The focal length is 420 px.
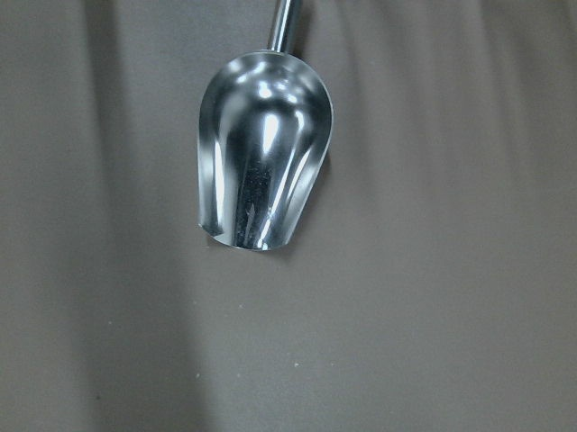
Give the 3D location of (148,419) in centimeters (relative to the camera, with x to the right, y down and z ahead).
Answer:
(-11.0, 16.0, 32.4)

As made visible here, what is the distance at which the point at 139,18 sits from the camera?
0.33 m

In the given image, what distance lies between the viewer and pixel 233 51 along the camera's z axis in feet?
1.11

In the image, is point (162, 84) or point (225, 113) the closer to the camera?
point (225, 113)

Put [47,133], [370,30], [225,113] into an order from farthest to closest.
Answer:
1. [370,30]
2. [47,133]
3. [225,113]

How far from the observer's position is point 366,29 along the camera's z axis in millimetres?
346

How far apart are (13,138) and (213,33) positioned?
0.18m

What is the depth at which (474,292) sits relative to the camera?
0.35 meters

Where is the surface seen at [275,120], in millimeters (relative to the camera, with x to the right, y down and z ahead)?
(-10, -69, 304)

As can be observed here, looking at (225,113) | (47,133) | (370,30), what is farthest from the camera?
(370,30)

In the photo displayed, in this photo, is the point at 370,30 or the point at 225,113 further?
the point at 370,30

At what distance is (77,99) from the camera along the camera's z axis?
327 millimetres

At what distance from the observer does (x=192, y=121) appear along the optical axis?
33.3 cm

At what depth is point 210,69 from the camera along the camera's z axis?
1.101 ft

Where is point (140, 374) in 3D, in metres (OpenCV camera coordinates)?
(-0.116, 0.125, 0.324)

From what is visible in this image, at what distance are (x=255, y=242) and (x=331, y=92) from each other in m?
0.14

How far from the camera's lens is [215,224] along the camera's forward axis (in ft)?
1.02

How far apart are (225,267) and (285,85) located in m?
0.15

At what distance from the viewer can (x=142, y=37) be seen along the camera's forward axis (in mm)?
332

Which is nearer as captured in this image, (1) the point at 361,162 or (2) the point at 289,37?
(2) the point at 289,37

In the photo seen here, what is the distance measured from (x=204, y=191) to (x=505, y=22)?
29.1 cm

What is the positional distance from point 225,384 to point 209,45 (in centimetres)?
27.2

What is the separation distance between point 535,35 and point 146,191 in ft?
1.15
